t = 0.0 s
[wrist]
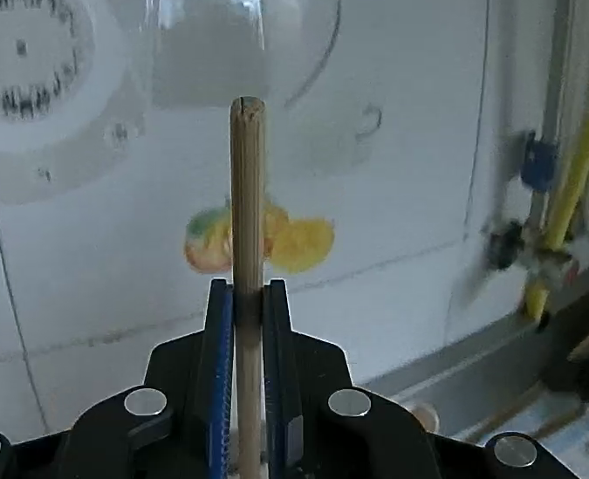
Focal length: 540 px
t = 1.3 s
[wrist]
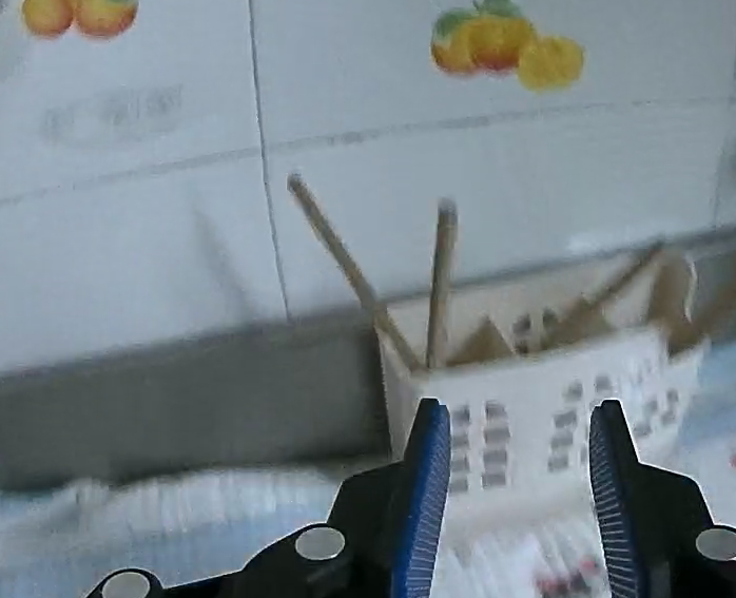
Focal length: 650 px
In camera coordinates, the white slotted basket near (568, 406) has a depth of 33.0 centimetres.
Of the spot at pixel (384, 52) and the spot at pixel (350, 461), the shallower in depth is the spot at pixel (384, 52).
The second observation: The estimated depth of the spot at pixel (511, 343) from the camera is 37.6 centimetres.
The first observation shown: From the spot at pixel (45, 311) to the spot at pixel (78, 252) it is 3.9 centimetres.
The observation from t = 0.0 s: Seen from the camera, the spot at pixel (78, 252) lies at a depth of 26.1 centimetres.
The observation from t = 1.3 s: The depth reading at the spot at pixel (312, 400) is 41.7 centimetres.
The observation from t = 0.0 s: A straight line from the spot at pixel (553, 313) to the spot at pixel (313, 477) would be 51.8 centimetres long.
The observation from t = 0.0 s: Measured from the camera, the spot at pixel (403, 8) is 30.6 centimetres away.
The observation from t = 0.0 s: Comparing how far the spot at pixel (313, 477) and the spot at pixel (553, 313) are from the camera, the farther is the spot at pixel (553, 313).
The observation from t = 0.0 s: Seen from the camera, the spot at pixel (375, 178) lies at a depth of 34.4 centimetres.
